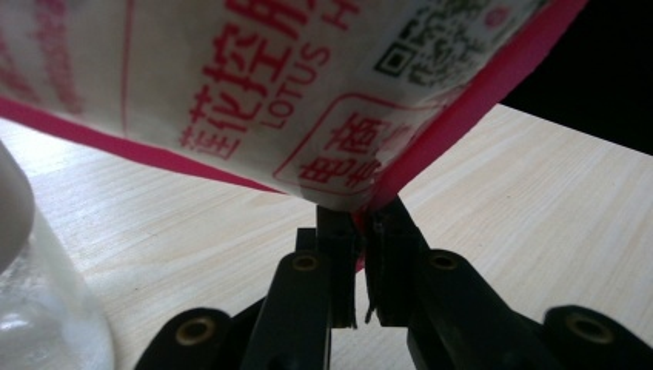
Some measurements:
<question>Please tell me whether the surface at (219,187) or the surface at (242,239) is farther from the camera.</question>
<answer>the surface at (219,187)</answer>
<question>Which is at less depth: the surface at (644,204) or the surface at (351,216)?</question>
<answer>the surface at (351,216)</answer>
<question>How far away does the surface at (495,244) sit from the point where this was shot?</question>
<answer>6.9 in</answer>
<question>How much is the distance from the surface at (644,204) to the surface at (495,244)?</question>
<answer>4.5 in</answer>
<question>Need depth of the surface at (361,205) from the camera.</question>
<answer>3.5 in</answer>
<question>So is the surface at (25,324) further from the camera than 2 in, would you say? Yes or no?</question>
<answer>yes</answer>
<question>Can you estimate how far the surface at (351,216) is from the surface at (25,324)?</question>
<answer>5.6 in</answer>
